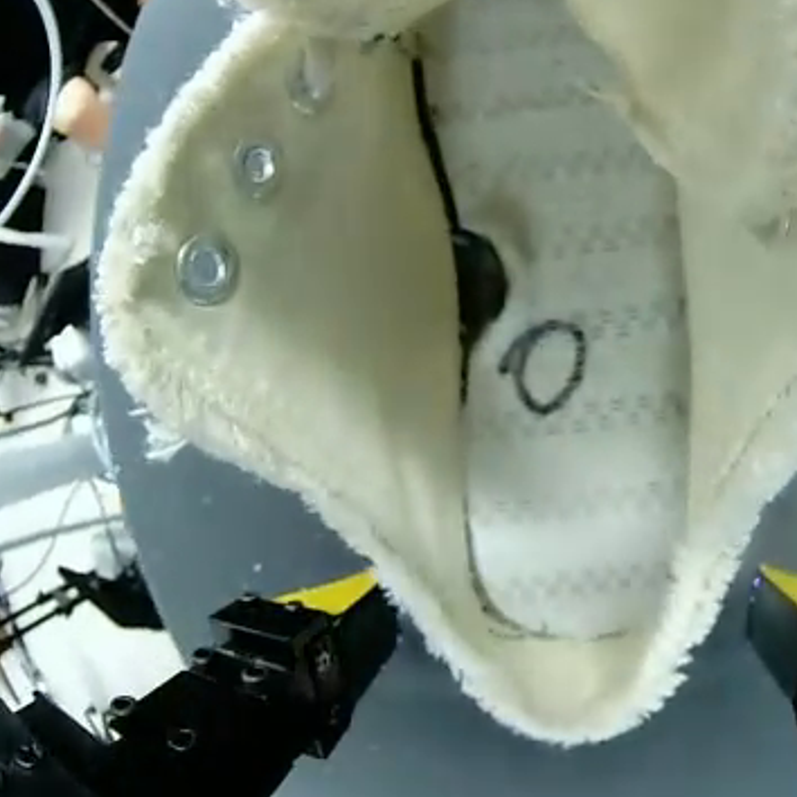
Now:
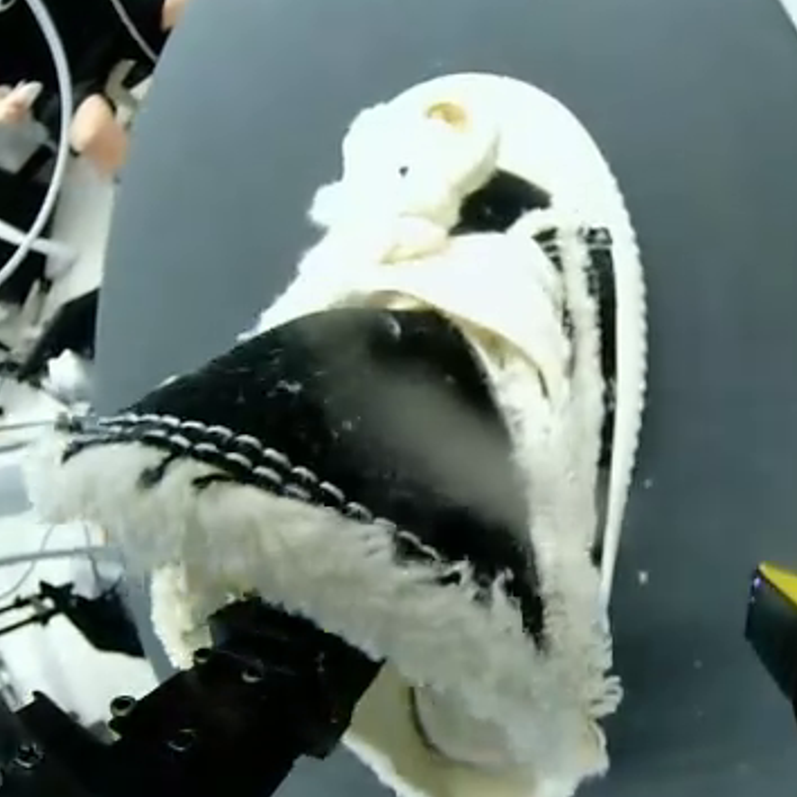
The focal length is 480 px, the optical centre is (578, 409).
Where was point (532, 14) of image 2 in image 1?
out of view
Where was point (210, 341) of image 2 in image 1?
hidden
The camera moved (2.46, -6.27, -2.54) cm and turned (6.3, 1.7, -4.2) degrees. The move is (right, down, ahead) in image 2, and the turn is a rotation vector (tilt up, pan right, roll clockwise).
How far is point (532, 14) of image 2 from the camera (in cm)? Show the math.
Same point in image 1: out of view, so can't triangulate
Depth: about 16.2 cm
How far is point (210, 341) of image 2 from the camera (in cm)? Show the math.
Same point in image 1: hidden, so can't triangulate
Depth: about 16.0 cm
